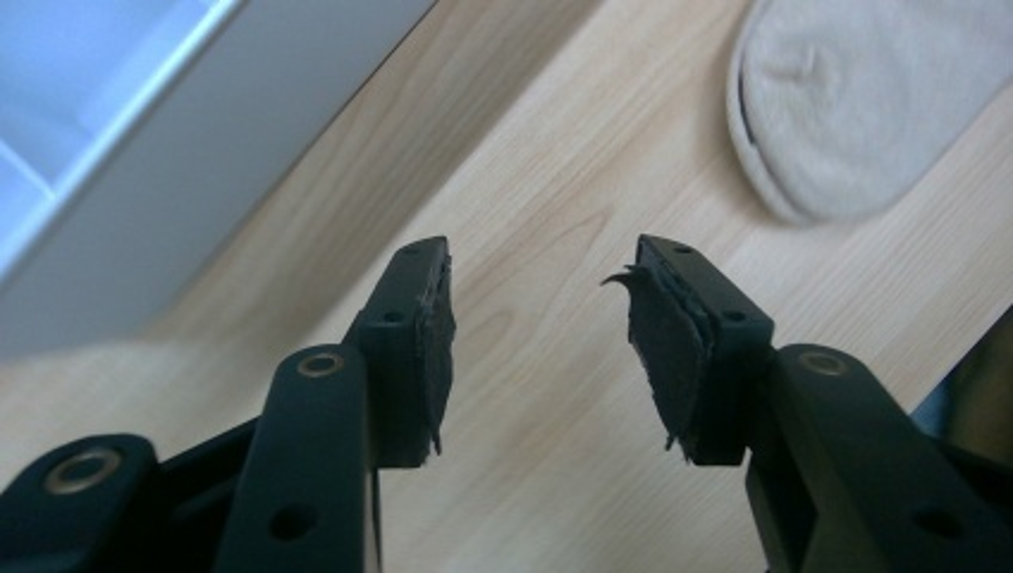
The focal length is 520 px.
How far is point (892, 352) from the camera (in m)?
0.18
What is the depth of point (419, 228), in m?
0.18
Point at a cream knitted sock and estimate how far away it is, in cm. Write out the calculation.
Pixel: (866, 77)
Endpoints: (729, 112), (980, 112)
Span in the image = 980 - 729 = 251 px
Real span ≈ 8.8 cm
Distance from the camera = focal length × real span / span in the image = 520 × 8.8 / 251 = 18.2 cm
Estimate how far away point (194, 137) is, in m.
0.13
